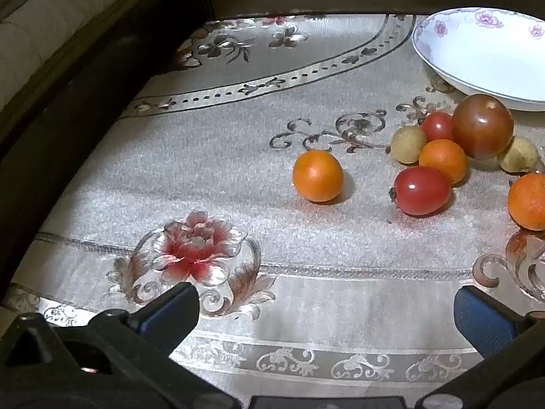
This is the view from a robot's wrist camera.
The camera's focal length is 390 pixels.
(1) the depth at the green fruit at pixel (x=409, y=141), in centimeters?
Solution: 25.0 centimeters
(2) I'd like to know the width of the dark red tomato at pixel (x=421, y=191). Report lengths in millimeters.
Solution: 34 millimeters
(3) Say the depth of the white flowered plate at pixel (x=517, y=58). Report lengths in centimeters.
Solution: 33.7 centimeters
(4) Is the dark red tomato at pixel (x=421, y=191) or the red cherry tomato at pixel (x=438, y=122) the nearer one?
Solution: the dark red tomato
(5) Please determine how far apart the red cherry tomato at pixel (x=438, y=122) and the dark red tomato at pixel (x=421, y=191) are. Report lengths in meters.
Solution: 0.065 meters
